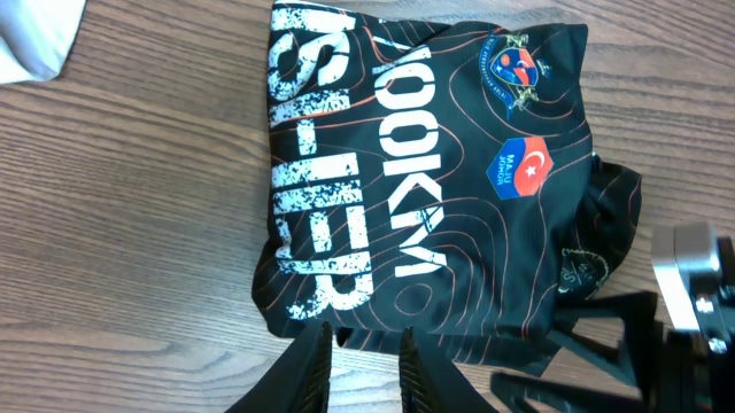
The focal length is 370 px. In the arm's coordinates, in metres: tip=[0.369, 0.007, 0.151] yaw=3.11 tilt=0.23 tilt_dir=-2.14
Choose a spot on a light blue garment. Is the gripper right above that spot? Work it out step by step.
Light blue garment: pixel (39, 22)
Spot straight below the gripper: (342, 217)
Error right in the picture ≈ -0.155 m
Error up in the picture ≈ 0.099 m
Picture right, in the arm's axes = (cos(yaw), sin(yaw)) = (cos(3.11), sin(3.11)) = (-1.000, 0.032)
Picture up, in the arm's axes = (-sin(yaw), cos(yaw)) = (-0.032, -1.000)
Move = error right * picture right + error up * picture up = -0.155 * (-1.000, 0.032) + 0.099 * (-0.032, -1.000) = (0.152, -0.104) m
Target = tip + move = (0.369, 0.007) + (0.152, -0.104) = (0.521, -0.097) m
Length of the move = sqrt(0.152^2 + (-0.104)^2) = 0.184 m
Lined up (within 0.02 m)? 0.184 >= 0.02, so no
